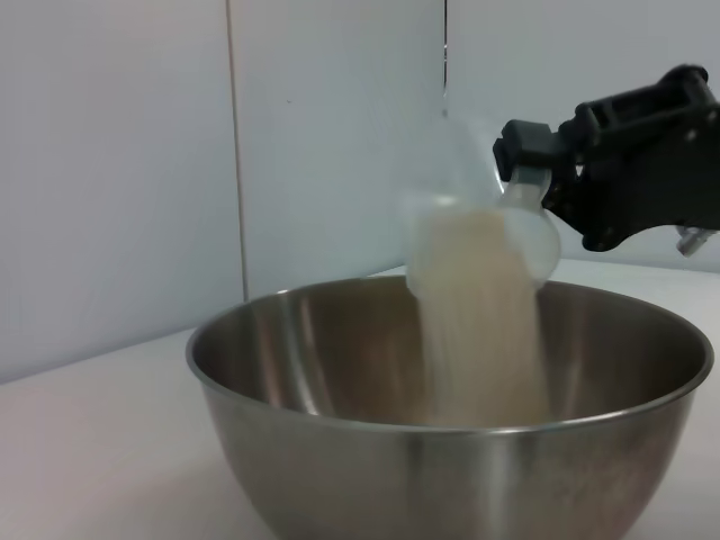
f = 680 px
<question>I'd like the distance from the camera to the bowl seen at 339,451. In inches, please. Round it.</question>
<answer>About 8 inches</answer>
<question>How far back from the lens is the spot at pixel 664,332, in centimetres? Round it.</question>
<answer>About 31 centimetres</answer>
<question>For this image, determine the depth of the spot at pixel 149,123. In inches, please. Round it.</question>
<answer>About 23 inches</answer>
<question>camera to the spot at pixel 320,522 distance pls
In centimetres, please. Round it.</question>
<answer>About 23 centimetres</answer>
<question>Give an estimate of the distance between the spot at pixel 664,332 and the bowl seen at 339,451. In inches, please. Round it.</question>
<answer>About 7 inches</answer>
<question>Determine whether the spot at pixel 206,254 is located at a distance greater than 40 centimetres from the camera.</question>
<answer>Yes</answer>
